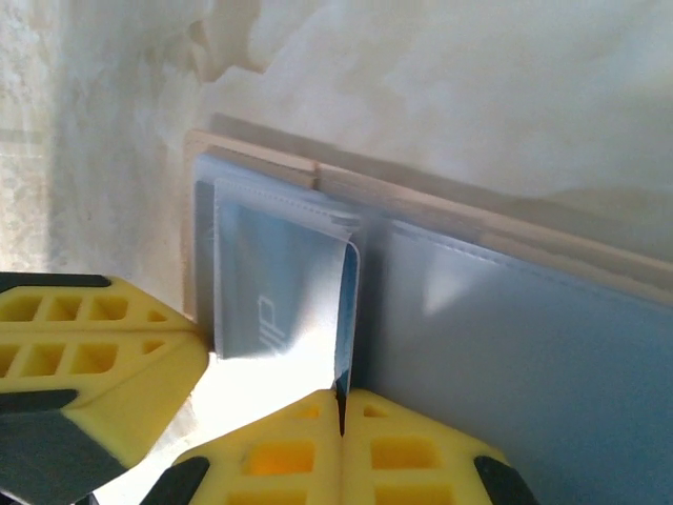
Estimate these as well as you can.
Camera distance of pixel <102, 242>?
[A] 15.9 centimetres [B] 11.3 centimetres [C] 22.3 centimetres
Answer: [C]
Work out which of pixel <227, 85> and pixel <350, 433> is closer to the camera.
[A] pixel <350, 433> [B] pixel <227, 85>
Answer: [A]
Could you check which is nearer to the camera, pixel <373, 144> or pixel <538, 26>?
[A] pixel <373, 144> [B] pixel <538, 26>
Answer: [B]
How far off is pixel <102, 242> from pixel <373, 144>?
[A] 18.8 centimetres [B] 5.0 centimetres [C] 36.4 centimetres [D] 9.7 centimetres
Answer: [A]
